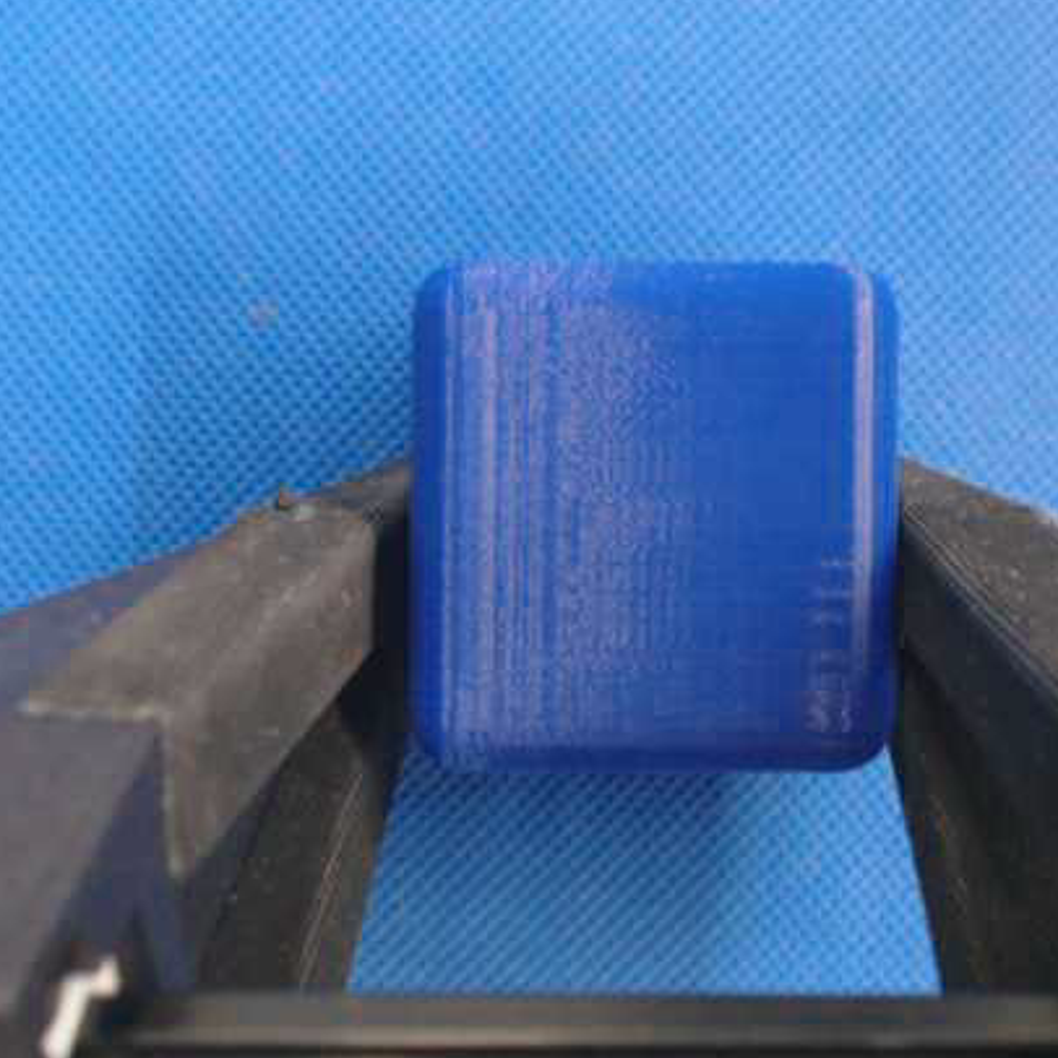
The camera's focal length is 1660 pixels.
> Please tell me whether the blue block @ (657, 493) or the blue cloth @ (175, 87) is farther from the camera.
The blue cloth.
> Would you mind estimating how wide the blue block @ (657, 493) is?
Approx. 3.8 centimeters.
> The blue block @ (657, 493) is how far from the blue cloth @ (175, 87)?
Approx. 8.0 centimeters.
